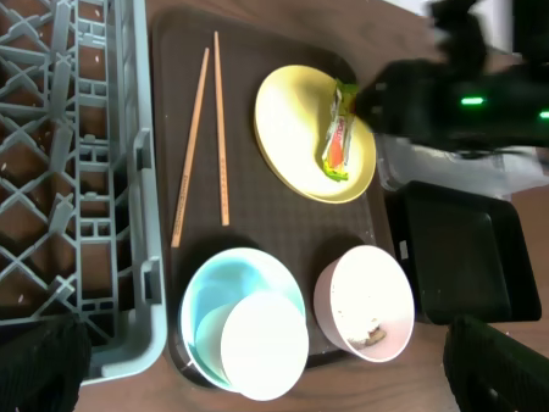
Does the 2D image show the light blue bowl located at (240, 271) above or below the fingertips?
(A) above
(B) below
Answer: (A)
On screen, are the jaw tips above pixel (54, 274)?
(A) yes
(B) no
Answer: (B)
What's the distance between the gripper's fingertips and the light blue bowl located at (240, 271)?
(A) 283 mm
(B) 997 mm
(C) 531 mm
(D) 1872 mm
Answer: (A)
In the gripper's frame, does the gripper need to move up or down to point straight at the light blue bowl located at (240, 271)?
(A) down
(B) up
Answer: (A)
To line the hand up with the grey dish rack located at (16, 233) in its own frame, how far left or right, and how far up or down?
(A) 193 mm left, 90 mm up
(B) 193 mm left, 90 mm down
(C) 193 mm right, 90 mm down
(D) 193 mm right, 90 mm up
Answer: (B)
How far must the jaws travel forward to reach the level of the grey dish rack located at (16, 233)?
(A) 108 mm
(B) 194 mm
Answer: (B)
